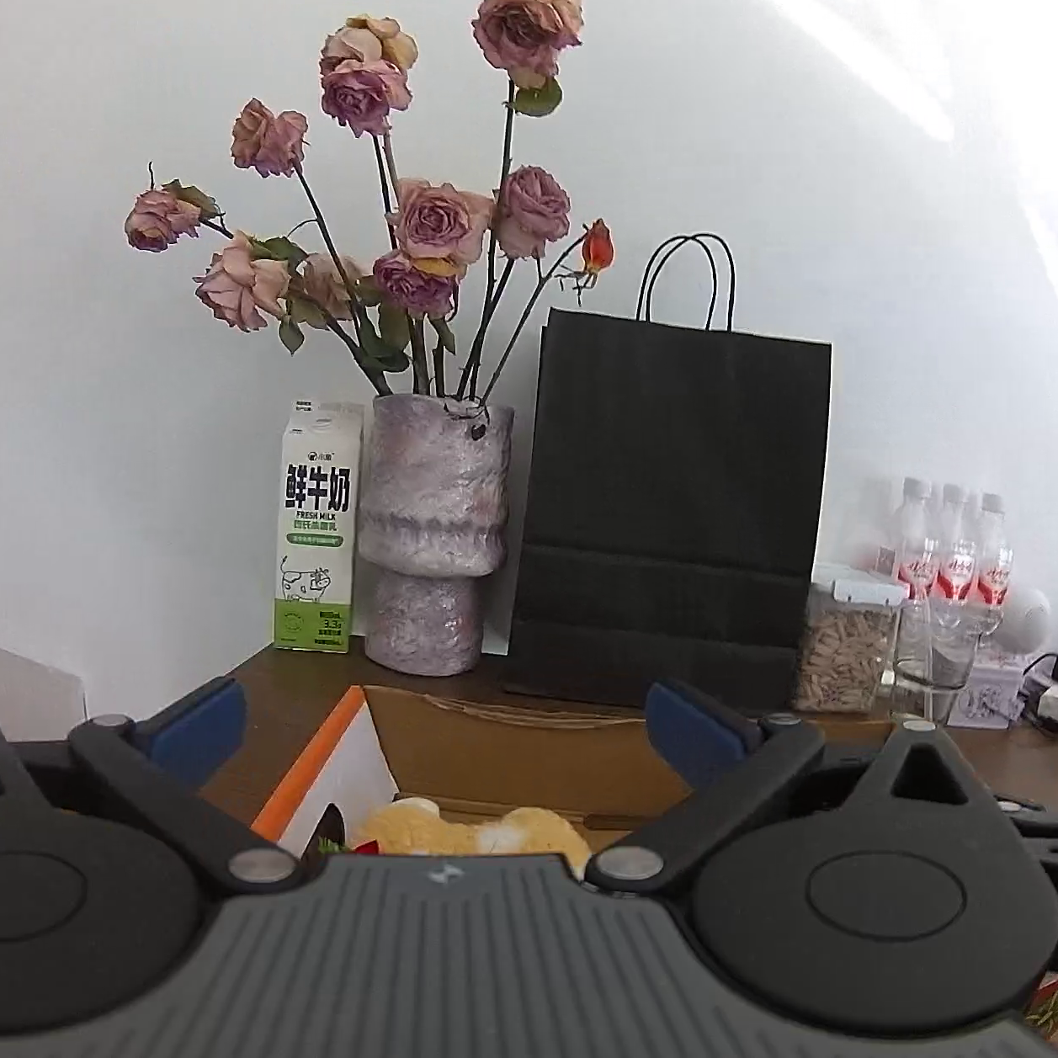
After flipping this image so left swaps with right, is the milk carton at (319, 470) on the left or right?
=> Right
Suppose you stand behind the camera facing the same way. Which shoulder, right or left, is the milk carton at (319, 470) closer to?
=> Left
